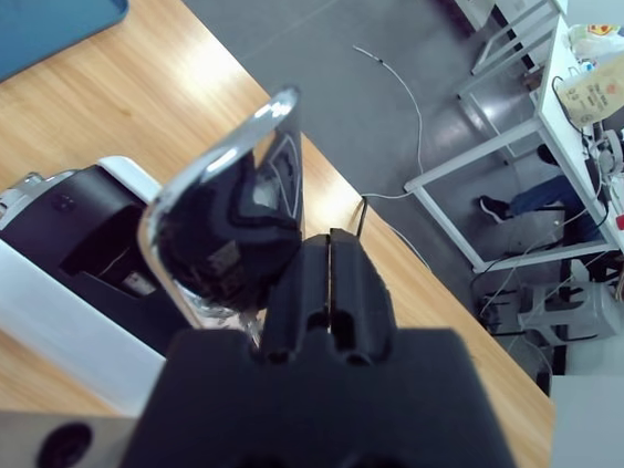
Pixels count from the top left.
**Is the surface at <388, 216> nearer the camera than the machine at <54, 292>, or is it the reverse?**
The machine at <54, 292>.

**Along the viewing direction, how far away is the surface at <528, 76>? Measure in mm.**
3471 mm.

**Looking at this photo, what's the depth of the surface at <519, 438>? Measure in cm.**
61.8 cm.

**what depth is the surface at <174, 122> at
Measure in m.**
0.416 m.

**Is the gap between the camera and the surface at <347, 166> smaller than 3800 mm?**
Yes.

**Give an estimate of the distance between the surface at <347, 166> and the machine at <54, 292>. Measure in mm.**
1642 mm.

